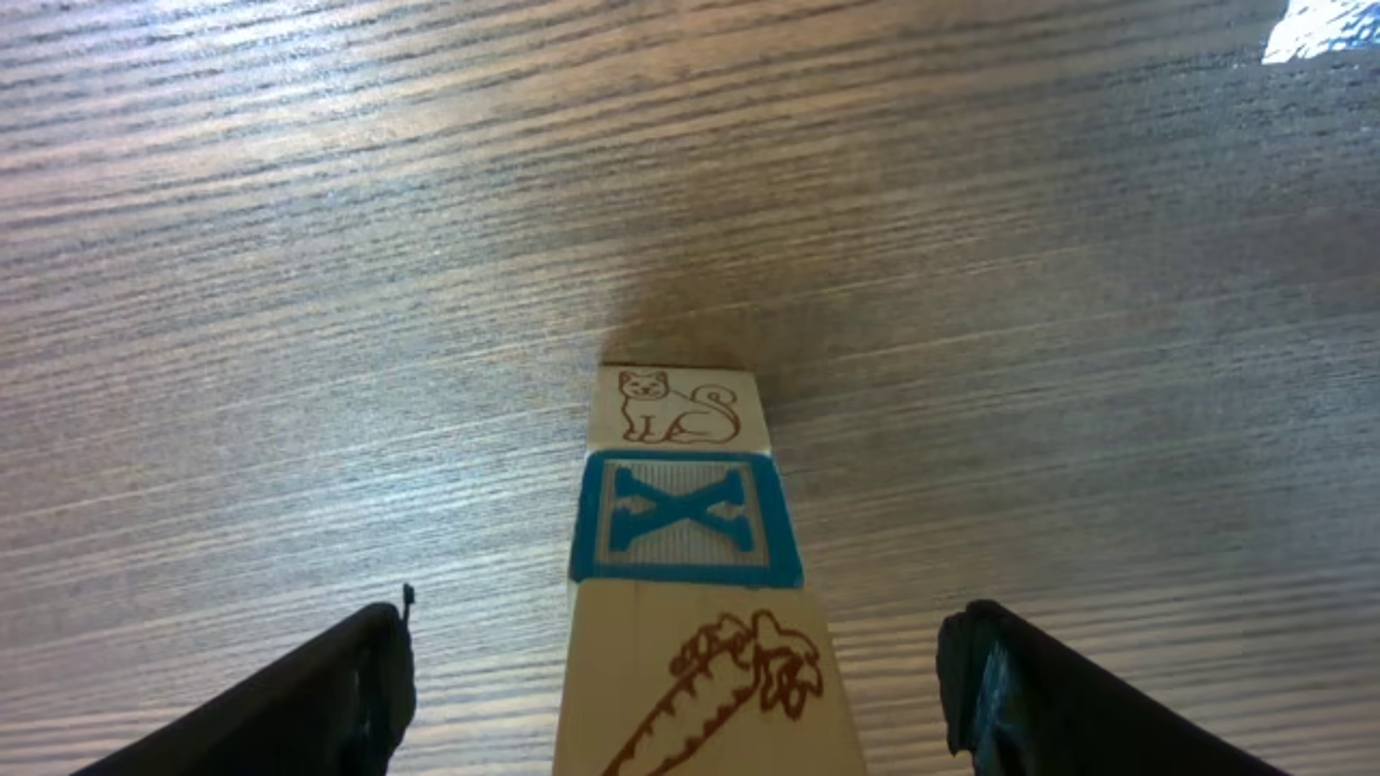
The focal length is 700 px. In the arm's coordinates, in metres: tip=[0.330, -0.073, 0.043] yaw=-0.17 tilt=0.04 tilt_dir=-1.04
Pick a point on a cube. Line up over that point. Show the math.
Cube: at (682, 520)
Spot straight below the gripper: (681, 424)
Error right in the picture ≈ 0.000 m
Error up in the picture ≈ 0.010 m (as if seen from straight overhead; perspective puts the point's pixel below the landing spot)
Picture right, in the arm's axes = (cos(yaw), sin(yaw)) = (cos(-0.17), sin(-0.17)) = (0.986, -0.169)
Picture up, in the arm's axes = (-sin(yaw), cos(yaw)) = (0.169, 0.986)
Move = error right × picture right + error up × picture up = 0.000 × (0.986, -0.169) + 0.010 × (0.169, 0.986) = (0.002, 0.010) m
Target = tip + move = (0.330, -0.073) + (0.002, 0.010) = (0.332, -0.063) m
Distance to move = √(0.002² + 0.010²) = 0.010 m
Lined up before the move (within 0.02 m)? 0.010 < 0.02, so yes
